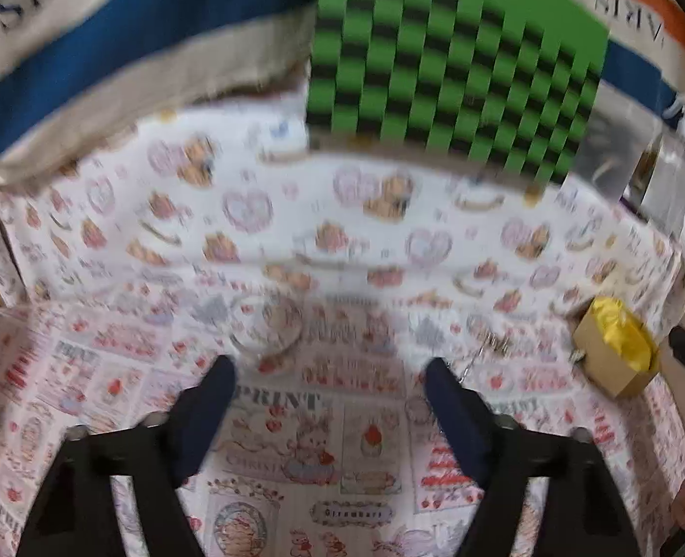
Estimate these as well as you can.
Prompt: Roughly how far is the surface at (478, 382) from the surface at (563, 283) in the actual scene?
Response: approximately 14.8 cm

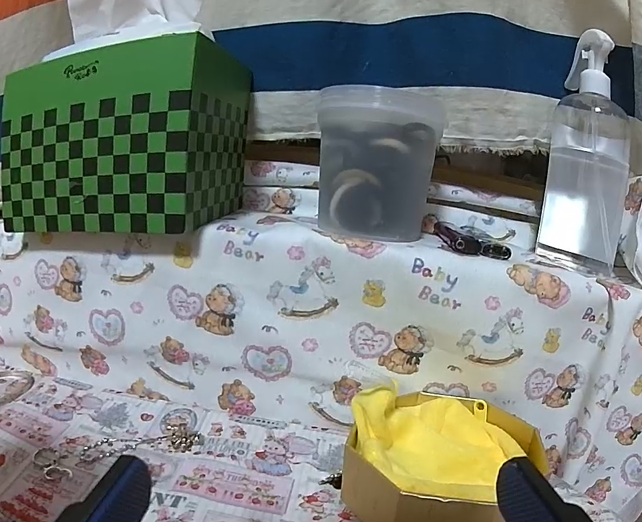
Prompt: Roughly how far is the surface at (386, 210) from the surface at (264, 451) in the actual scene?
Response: approximately 18.5 cm

